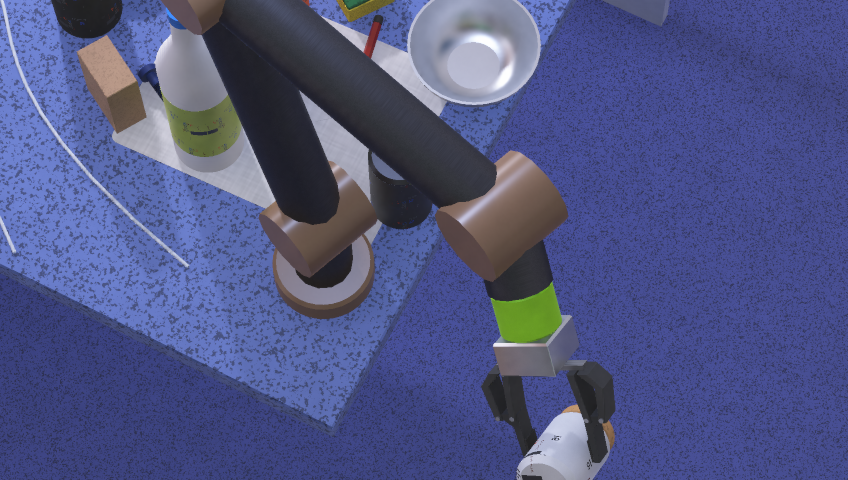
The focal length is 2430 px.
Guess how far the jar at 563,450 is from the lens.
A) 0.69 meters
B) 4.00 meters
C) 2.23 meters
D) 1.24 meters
C
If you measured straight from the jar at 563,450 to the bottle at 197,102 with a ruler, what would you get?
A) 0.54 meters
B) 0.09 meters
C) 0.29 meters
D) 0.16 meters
A
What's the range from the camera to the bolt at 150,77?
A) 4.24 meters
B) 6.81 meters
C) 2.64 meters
C
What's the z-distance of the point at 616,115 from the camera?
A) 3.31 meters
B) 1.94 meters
A
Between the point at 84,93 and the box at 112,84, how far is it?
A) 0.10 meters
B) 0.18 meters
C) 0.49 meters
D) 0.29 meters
A
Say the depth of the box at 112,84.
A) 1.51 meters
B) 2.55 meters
B
